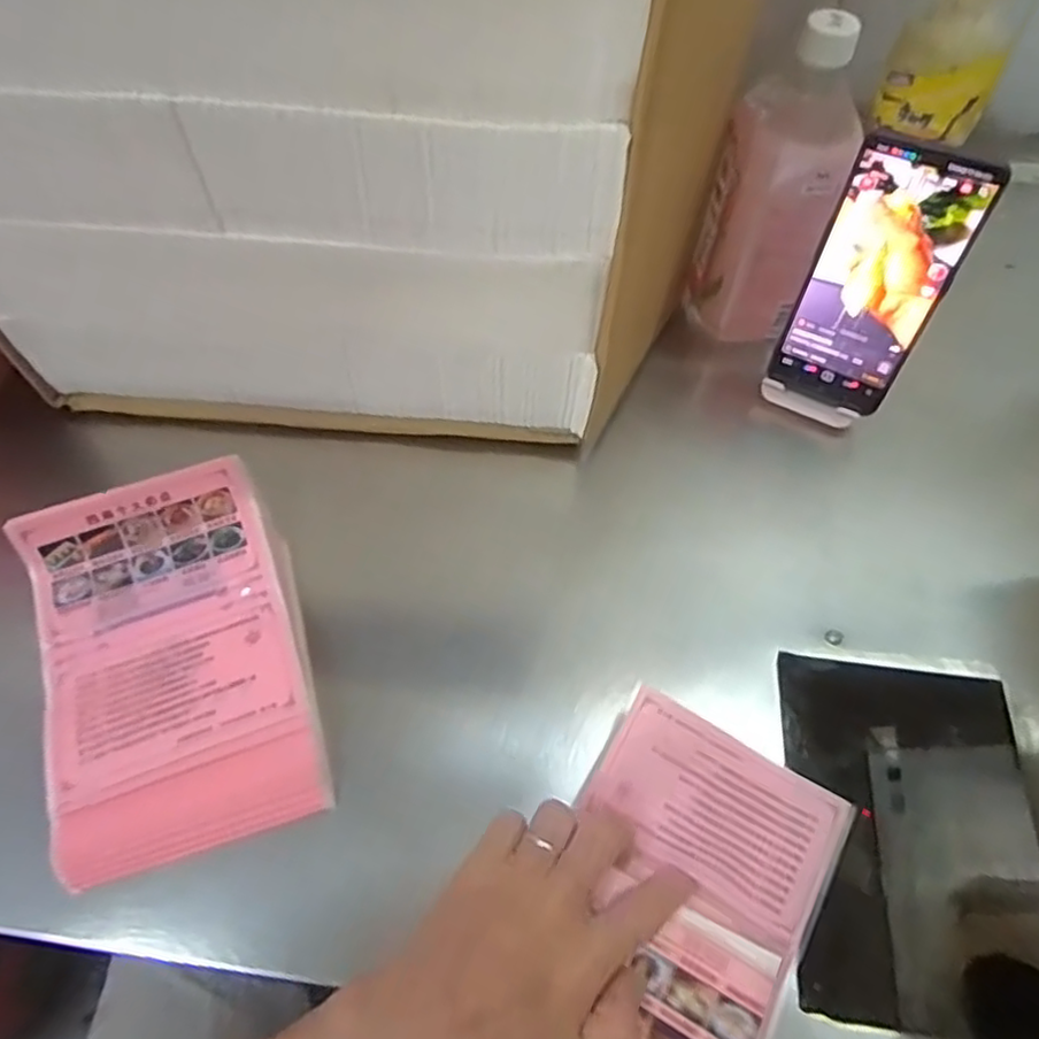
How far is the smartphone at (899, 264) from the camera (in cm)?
44.2
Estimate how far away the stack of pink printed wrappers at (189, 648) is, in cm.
37.6
